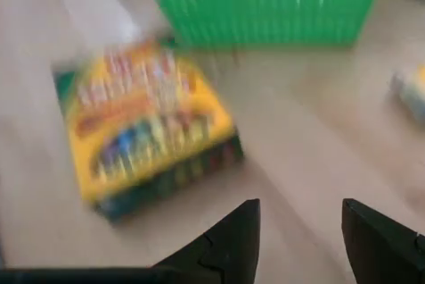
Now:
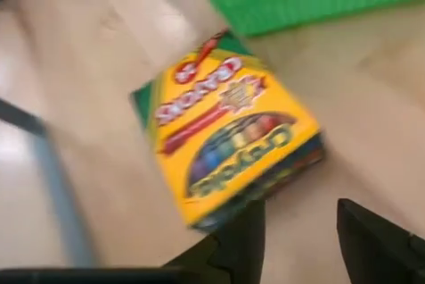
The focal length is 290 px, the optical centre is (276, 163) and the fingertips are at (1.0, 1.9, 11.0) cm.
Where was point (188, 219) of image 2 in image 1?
[87, 198]
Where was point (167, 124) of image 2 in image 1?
[88, 109]
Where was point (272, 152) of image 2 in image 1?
[189, 147]
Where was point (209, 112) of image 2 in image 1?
[135, 104]
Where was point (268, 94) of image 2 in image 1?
[196, 97]
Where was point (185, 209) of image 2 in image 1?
[86, 187]
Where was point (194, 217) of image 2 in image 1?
[94, 197]
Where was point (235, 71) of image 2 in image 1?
[169, 72]
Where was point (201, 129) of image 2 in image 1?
[123, 119]
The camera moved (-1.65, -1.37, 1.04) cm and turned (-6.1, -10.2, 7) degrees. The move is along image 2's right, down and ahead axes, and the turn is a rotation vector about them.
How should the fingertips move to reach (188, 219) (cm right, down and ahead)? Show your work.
Match in image 1: (87, 198)
Lens distortion: small
Corrected for the turn = (87, 198) rotated by (6.1, 10.2, -7) degrees = (158, 183)
Parallax in y = 183 − 219 = -36 px
Pixels from centre = 183 − 163 = 20 px
Depth = (focal length × move down − pixels from centre × move ahead) / parallax = (290 × (-1.37) − 20 × 1.04) / (-36) = (-397.3 − 20.8) / (-36) = -418.1 / (-36) = 11.6 cm
Right of the camera = (x − centre x) × depth / focal length = (188 − 276) × 11.6 / 290 = -3.5 cm
Down from the camera = (y − centre y) × depth / focal length = (219 − 163) × 11.6 / 290 = 2.2 cm
From the fingertips = (right, down, depth) − fingertips = (-3.5, 2.2, 11.6) − (1.0, 1.9, 11.0) = (-4.5, 0.3, 0.6) cm
Between the fingers? maybe
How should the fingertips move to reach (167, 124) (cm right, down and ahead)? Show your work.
Match in image 1: (88, 109)
Lens distortion: small
Corrected for the turn = (88, 109) rotated by (6.1, 10.2, -7) degrees = (145, 102)
Parallax in x = 145 − 167 = -22 px
Pixels from centre = 145 − 276 = -131 px
Depth = (focal length × move right − pixels from centre × move ahead) / parallax = (290 × (-1.65) − (-131) × 1.04) / (-22) = (-478.5 − (-136.24)) / (-22) = -342.26 / (-22) = 15.6 cm
Right of the camera = (x − centre x) × depth / focal length = (167 − 276) × 15.6 / 290 = -5.9 cm
Down from the camera = (y − centre y) × depth / focal length = (124 − 163) × 15.6 / 290 = -2.1 cm
From the fingertips = (right, down, depth) − fingertips = (-5.9, -2.1, 15.6) − (1.0, 1.9, 11.0) = (-6.9, -4.0, 4.6) cm
Between the fingers? no
